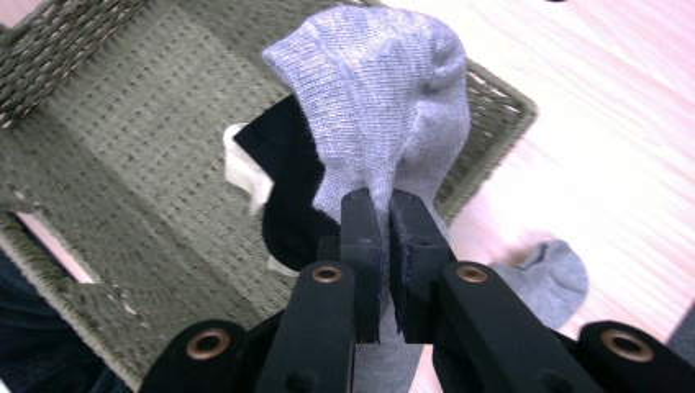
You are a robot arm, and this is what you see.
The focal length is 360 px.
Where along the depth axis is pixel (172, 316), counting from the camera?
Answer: 0.276m.
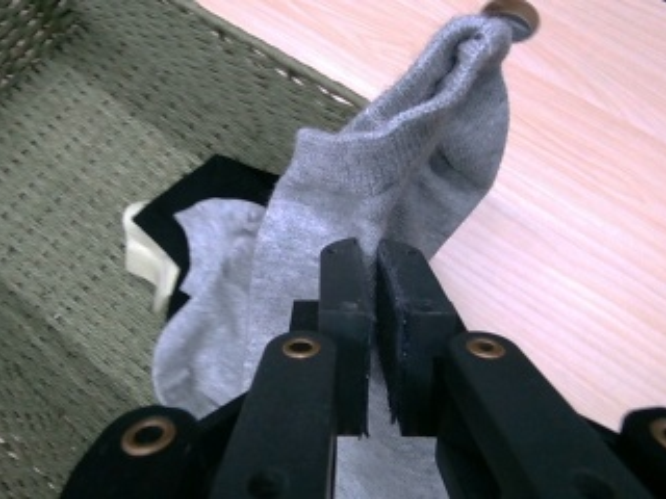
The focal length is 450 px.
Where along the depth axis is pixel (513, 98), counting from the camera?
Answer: 0.361m.
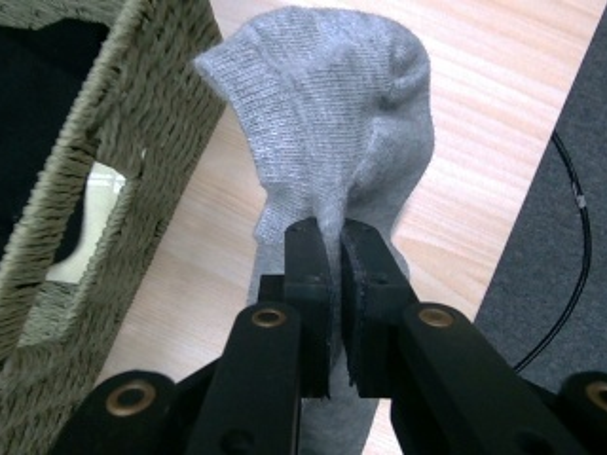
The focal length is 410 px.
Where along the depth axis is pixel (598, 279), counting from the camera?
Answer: 0.924m.
